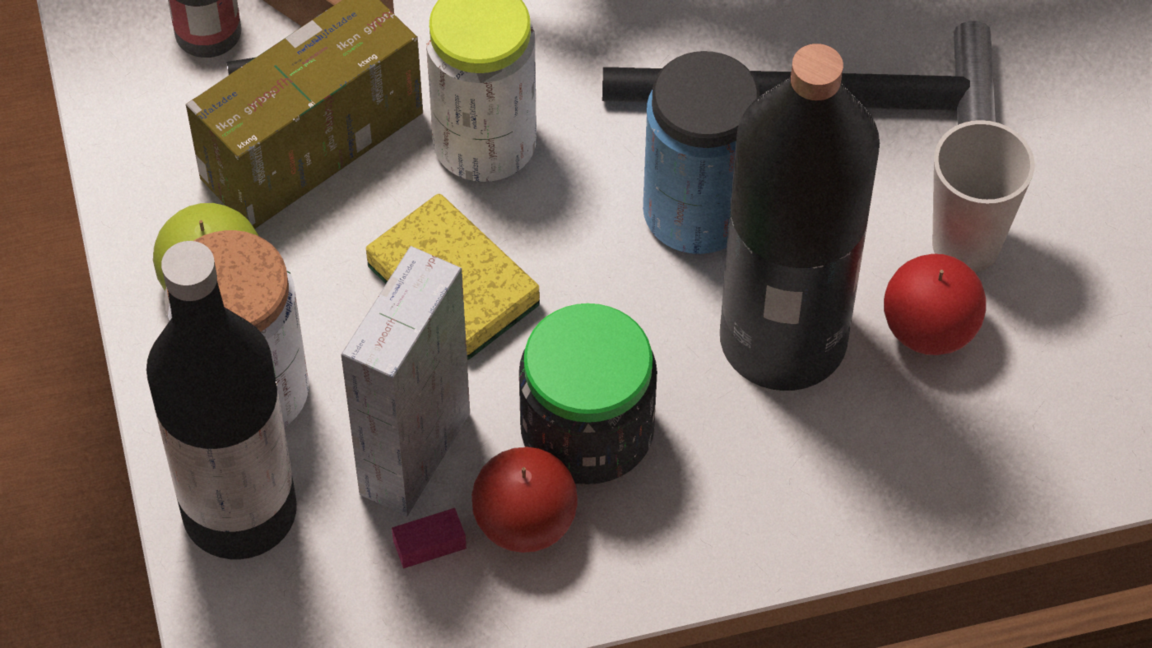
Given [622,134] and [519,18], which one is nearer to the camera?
[519,18]

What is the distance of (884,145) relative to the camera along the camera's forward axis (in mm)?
2052

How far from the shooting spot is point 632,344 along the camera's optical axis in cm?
185.4

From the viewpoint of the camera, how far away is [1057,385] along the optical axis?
1950 mm

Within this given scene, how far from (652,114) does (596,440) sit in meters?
0.225

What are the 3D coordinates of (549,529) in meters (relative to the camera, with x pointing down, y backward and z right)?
(0.131, -1.843, -0.017)

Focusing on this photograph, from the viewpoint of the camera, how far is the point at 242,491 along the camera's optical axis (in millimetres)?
1804

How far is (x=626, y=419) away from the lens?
1846 mm

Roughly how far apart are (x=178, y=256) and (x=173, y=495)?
30.4cm

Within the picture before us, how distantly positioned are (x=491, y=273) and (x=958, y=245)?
0.319m

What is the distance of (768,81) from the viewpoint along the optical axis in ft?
6.724

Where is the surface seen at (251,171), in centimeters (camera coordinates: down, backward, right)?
(-10.4, -195.7, -22.1)

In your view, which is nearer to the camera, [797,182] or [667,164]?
[797,182]

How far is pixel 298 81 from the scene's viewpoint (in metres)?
1.966

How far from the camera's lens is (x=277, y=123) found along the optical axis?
76.69 inches

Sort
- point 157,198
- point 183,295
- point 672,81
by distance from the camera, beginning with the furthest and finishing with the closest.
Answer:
1. point 157,198
2. point 672,81
3. point 183,295

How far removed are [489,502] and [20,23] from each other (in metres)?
1.284
